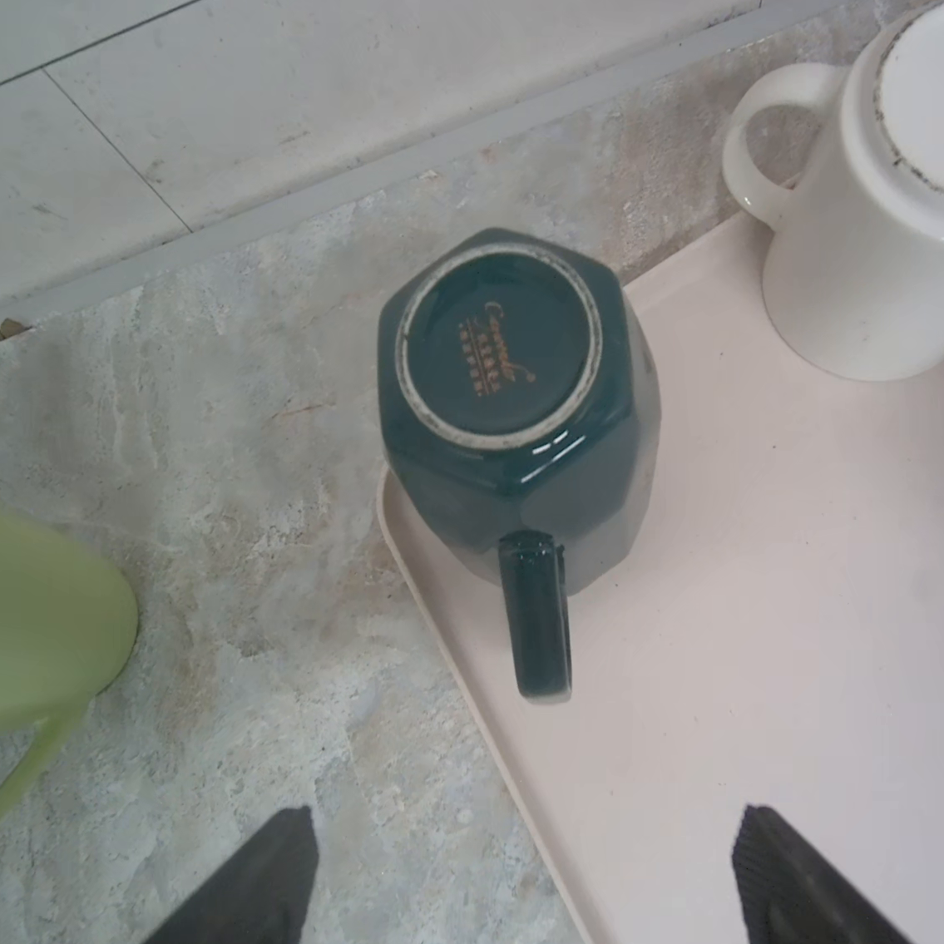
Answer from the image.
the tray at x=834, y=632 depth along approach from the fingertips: 101 millimetres
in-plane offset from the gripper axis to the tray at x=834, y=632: Right by 112 millimetres and down by 43 millimetres
